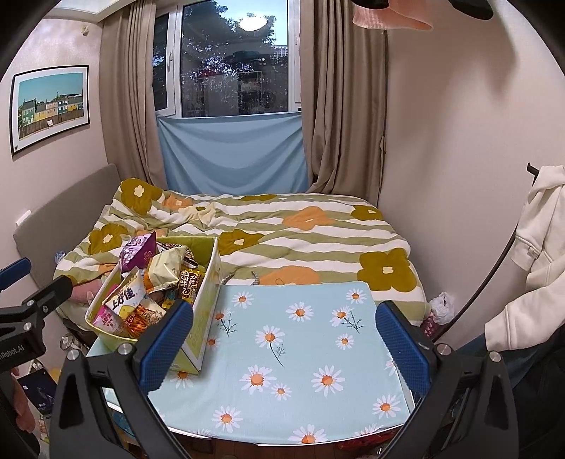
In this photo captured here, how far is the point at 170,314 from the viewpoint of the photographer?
0.090 metres

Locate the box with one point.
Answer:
[197,317]

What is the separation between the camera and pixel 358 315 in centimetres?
47.9

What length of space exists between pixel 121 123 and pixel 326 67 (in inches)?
61.12

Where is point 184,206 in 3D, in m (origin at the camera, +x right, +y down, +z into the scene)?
(-0.637, -0.220, 1.287)

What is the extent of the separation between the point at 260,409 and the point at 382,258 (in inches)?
31.93

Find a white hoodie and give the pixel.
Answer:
(529, 265)

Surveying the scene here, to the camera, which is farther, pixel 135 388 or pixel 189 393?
pixel 189 393

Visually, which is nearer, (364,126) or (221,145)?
(364,126)

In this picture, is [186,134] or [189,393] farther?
[186,134]

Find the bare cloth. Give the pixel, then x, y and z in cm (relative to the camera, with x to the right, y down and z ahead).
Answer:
(299, 352), at (3.5, 23.2, 40.5)

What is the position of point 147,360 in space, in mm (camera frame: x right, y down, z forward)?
(-51, 45, 61)

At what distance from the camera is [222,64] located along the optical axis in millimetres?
1204

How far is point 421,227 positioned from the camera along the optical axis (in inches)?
40.51

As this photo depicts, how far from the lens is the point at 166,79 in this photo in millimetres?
1172

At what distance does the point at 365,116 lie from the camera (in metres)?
1.261

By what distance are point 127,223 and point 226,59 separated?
4.556 ft

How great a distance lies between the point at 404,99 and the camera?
3.233ft

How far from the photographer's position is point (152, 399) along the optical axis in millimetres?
281

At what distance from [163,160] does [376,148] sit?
1674mm
